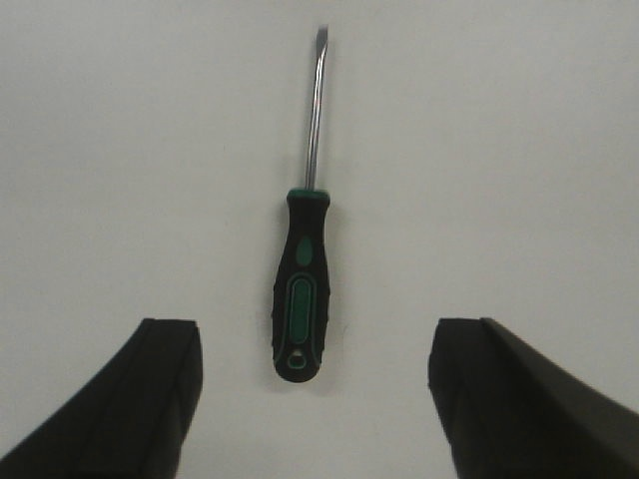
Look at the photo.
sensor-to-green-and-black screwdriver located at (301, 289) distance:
27 cm
